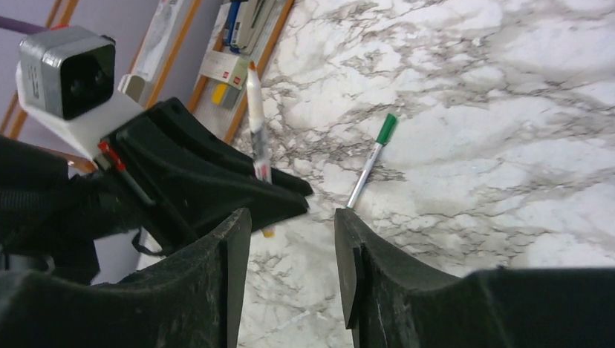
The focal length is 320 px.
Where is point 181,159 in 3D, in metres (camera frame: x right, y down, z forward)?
(-0.078, -0.009, 0.199)

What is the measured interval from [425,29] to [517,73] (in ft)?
0.45

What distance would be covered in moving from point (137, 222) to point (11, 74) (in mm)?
547

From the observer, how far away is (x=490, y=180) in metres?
0.34

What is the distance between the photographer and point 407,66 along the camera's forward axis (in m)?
0.43

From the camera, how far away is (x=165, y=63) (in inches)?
20.58

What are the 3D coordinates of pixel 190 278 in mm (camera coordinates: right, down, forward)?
(-26, 24, 72)

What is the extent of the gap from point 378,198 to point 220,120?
38.1 cm

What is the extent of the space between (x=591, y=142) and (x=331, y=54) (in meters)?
0.35

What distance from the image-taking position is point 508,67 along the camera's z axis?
0.35 m

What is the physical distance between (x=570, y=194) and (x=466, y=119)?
126 millimetres

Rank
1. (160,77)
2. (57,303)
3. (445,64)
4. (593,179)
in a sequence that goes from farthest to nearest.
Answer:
1. (160,77)
2. (445,64)
3. (593,179)
4. (57,303)

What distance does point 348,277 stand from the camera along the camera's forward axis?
0.10 meters

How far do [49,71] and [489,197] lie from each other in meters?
0.38

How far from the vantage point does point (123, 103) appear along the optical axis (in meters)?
0.21

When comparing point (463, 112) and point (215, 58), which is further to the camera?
point (215, 58)

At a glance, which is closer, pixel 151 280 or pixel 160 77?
pixel 151 280

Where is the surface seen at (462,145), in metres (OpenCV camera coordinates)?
(0.177, -0.033, 0.366)

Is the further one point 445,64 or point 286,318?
point 286,318

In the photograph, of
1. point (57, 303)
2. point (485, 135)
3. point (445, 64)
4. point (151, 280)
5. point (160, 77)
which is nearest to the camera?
point (57, 303)

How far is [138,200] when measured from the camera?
203 millimetres

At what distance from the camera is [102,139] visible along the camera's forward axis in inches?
7.41

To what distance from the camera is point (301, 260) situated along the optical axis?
460 millimetres
